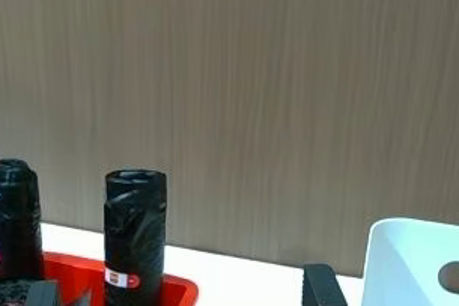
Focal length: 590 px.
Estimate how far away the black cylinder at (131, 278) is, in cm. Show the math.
Actual span ≈ 4.1 cm
Opposite edges: (106, 278), (161, 278)
Apparent span = 161 - 106 = 55 px
Depth = focal length · actual span / apparent span = 590 · 4.1 / 55 = 44.0 cm
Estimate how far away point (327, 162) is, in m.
0.57
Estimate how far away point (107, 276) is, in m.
0.44
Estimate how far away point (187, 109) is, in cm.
60.2
